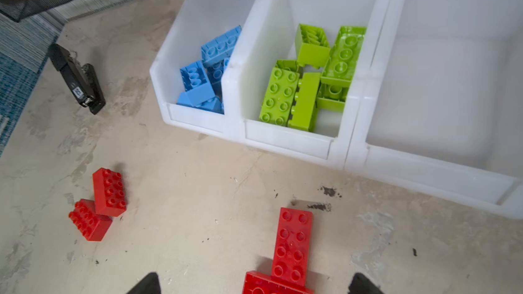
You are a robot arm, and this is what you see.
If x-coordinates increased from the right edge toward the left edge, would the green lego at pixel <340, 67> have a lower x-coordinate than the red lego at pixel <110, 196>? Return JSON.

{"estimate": "yes"}

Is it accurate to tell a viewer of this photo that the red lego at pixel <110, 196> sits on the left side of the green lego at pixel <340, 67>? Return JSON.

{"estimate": "yes"}

